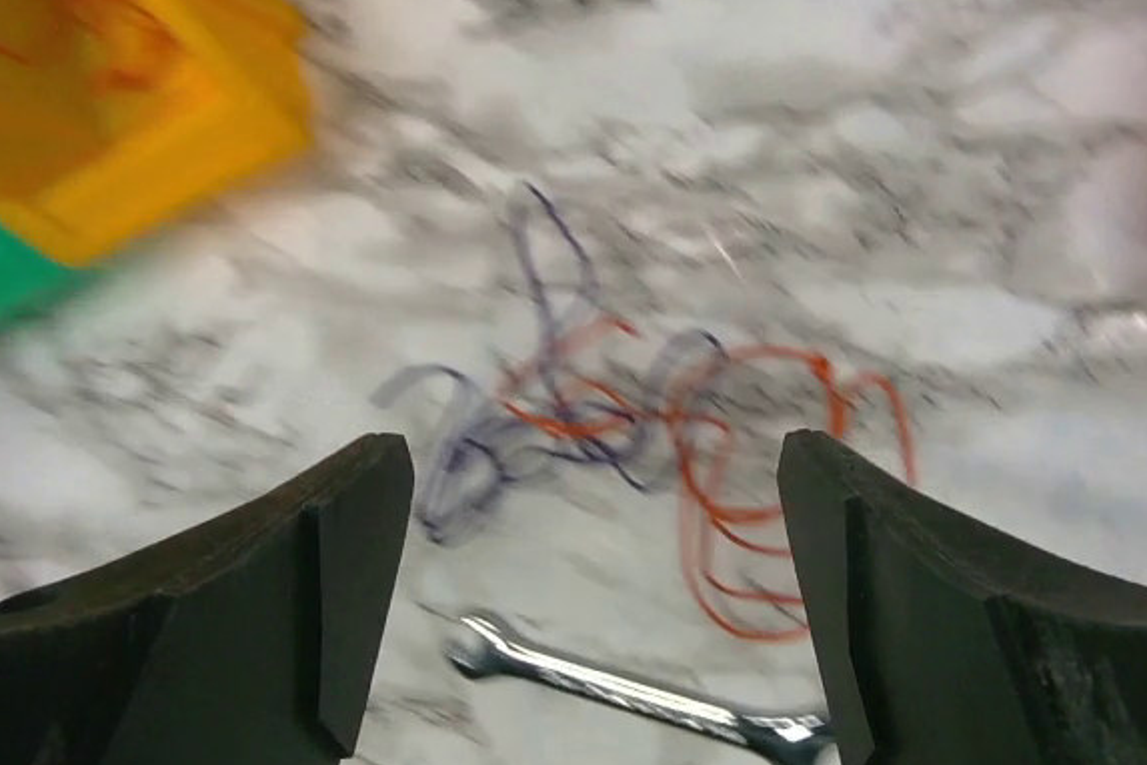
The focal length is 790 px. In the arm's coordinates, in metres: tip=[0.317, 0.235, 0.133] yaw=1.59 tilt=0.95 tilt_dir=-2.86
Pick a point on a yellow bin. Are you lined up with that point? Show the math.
Yellow bin: at (141, 73)
Where the gripper would land if lowered straight down: (722, 419)
Error right in the image ≈ -0.241 m
Error up in the image ≈ 0.142 m
Image right, in the arm's axes = (cos(yaw), sin(yaw)) = (cos(1.59), sin(1.59)) = (-0.019, 1.000)
Image up, in the arm's axes = (-sin(yaw), cos(yaw)) = (-1.000, -0.019)
Move = error right · image right + error up · image up = -0.241 · (-0.019, 1.000) + 0.142 · (-1.000, -0.019) = (-0.137, -0.244) m
New position = tip + move = (0.317, 0.235) + (-0.137, -0.244) = (0.180, -0.009) m
Length of the move = √((-0.137)² + (-0.244)²) = 0.280 m
Lined up (within 0.02 m)? 0.280 ≥ 0.02, so no
